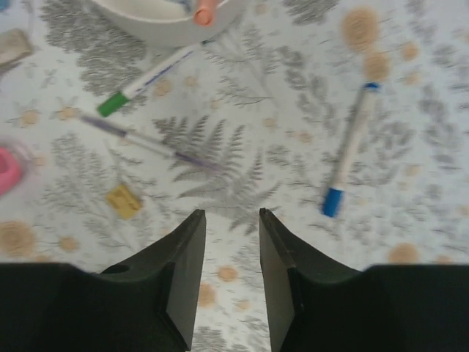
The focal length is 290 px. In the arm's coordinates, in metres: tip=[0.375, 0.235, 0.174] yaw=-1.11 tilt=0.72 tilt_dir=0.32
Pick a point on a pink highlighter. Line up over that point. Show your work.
Pink highlighter: at (10, 168)
Where the gripper would land: (216, 173)
Offset right in the image ~ -0.186 m
Offset up in the image ~ 0.012 m
Image right, in the arm's axes = (cos(yaw), sin(yaw)) = (cos(-1.11), sin(-1.11)) = (0.445, -0.896)
Image up, in the arm's axes = (-sin(yaw), cos(yaw)) = (0.896, 0.445)
Move = offset right * image right + offset up * image up = -0.186 * (0.445, -0.896) + 0.012 * (0.896, 0.445) = (-0.072, 0.172) m
Goal = tip + move = (0.375, 0.235) + (-0.072, 0.172) = (0.303, 0.407) m
Distance to move = sqrt((-0.072)**2 + 0.172**2) = 0.186 m
Lined up before moving (within 0.02 m)? 0.186 >= 0.02, so no
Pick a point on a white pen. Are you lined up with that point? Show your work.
White pen: at (367, 104)
Where the gripper would land: (216, 173)
Offset right in the image ~ 0.152 m
Offset up in the image ~ 0.071 m
Image right, in the arm's axes = (cos(yaw), sin(yaw)) = (cos(-1.11), sin(-1.11)) = (0.445, -0.896)
Image up, in the arm's axes = (-sin(yaw), cos(yaw)) = (0.896, 0.445)
Move = offset right * image right + offset up * image up = 0.152 * (0.445, -0.896) + 0.071 * (0.896, 0.445) = (0.131, -0.105) m
Goal = tip + move = (0.375, 0.235) + (0.131, -0.105) = (0.506, 0.130) m
Distance to move = sqrt(0.131**2 + (-0.105)**2) = 0.168 m
Lined up (within 0.02 m)? 0.168 >= 0.02, so no
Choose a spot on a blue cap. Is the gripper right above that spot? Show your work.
Blue cap: at (331, 204)
Where the gripper would land: (216, 173)
Offset right in the image ~ 0.122 m
Offset up in the image ~ -0.034 m
Image right, in the arm's axes = (cos(yaw), sin(yaw)) = (cos(-1.11), sin(-1.11)) = (0.445, -0.896)
Image up, in the arm's axes = (-sin(yaw), cos(yaw)) = (0.896, 0.445)
Move = offset right * image right + offset up * image up = 0.122 * (0.445, -0.896) + (-0.034) * (0.896, 0.445) = (0.024, -0.124) m
Goal = tip + move = (0.375, 0.235) + (0.024, -0.124) = (0.399, 0.111) m
Distance to move = sqrt(0.024**2 + (-0.124)**2) = 0.126 m
Lined up (within 0.02 m)? 0.126 >= 0.02, so no
